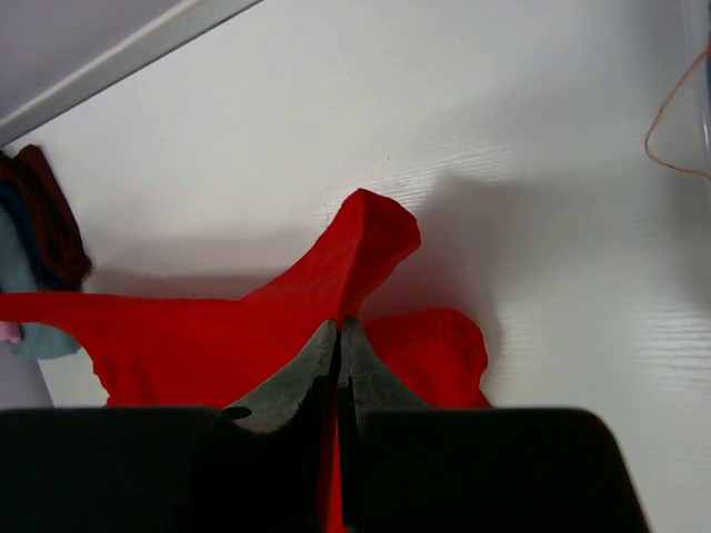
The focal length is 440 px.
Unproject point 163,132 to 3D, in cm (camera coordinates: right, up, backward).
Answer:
(-19.8, 14.1, -44.7)

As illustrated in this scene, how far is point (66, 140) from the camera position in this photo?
20.93 inches

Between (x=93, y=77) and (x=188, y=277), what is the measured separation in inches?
9.64

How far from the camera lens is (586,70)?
0.26 meters

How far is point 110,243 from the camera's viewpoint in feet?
1.77

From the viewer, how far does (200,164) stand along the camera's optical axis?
433 mm

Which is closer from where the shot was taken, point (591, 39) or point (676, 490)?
point (591, 39)

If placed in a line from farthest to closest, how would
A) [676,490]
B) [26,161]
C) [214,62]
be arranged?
[26,161] → [214,62] → [676,490]

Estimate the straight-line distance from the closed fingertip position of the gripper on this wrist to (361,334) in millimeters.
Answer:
26

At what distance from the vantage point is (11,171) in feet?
1.76

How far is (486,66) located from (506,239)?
0.12 m

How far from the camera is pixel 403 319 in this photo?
366 mm

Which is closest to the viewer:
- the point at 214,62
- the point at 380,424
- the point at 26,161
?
the point at 380,424

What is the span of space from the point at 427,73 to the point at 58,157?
1.611 ft

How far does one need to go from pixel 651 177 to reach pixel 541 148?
2.57 inches

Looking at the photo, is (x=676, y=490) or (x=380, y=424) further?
(x=676, y=490)

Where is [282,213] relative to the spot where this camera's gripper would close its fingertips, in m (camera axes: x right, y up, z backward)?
(-0.063, 0.070, -0.249)

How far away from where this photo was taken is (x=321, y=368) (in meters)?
0.10

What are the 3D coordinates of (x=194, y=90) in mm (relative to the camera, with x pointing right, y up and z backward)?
(-154, 170, -412)

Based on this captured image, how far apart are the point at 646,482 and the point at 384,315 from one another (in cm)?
22.0

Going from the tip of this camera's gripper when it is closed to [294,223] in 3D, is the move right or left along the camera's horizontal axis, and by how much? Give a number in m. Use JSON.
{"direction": "left", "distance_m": 0.051}

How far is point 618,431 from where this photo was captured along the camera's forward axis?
30.3 centimetres

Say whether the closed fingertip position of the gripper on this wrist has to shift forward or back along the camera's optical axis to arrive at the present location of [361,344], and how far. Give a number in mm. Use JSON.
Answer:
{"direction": "back", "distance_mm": 34}

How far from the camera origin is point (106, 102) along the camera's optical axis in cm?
47.7

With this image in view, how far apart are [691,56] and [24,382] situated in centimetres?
95.3

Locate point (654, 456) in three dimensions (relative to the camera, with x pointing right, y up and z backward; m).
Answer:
(0.202, -0.127, -0.295)

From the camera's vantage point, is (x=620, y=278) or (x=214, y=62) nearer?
(x=620, y=278)
